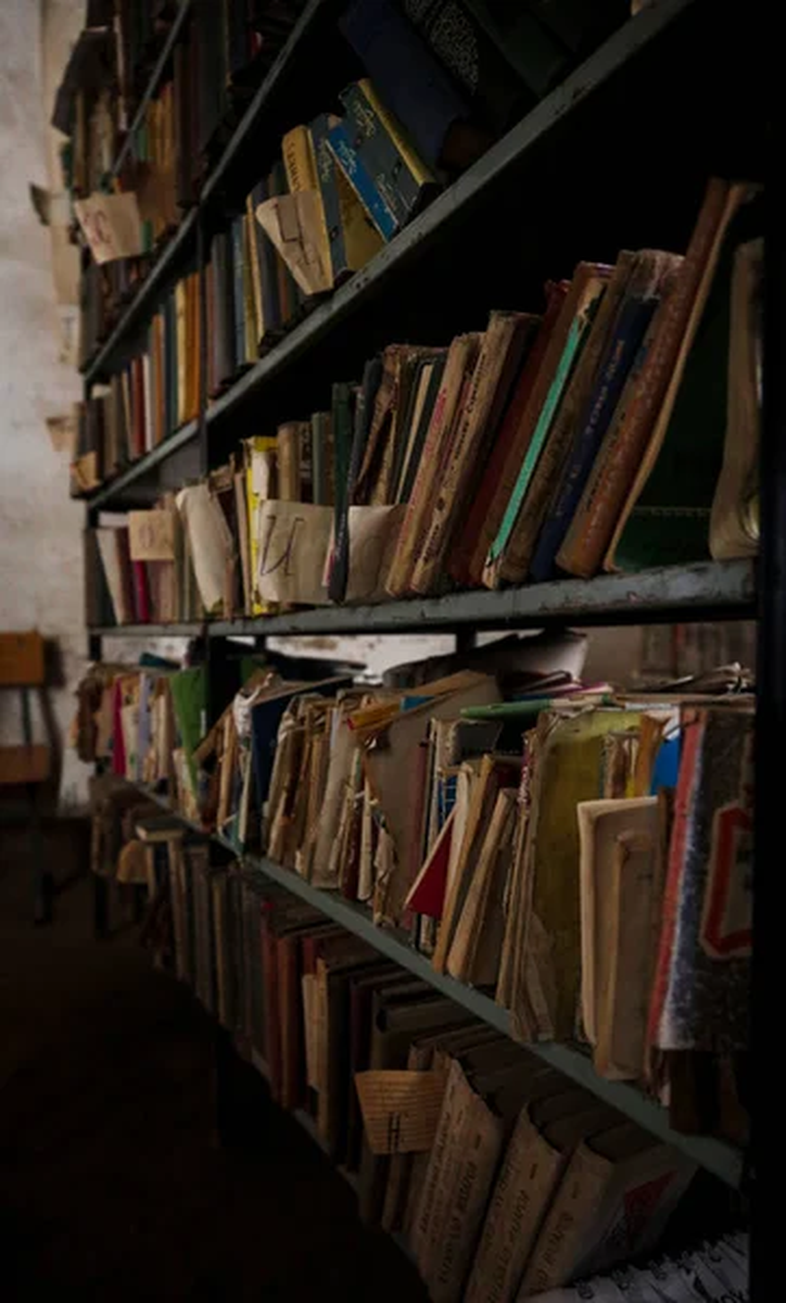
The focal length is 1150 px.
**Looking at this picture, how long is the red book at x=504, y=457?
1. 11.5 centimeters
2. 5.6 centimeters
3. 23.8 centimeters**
3

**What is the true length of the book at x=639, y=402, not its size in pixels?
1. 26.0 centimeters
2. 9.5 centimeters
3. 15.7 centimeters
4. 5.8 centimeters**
1

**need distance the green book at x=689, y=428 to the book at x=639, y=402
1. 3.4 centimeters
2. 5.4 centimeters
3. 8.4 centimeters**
1

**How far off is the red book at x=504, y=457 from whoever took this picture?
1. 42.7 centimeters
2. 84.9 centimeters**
2

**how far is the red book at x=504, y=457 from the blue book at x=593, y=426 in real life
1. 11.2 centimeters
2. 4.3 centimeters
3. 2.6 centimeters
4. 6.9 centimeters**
1

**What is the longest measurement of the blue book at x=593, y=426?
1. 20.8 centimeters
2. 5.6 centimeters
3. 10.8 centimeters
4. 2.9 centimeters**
1

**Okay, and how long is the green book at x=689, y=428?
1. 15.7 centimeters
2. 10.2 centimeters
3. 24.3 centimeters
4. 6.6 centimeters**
3

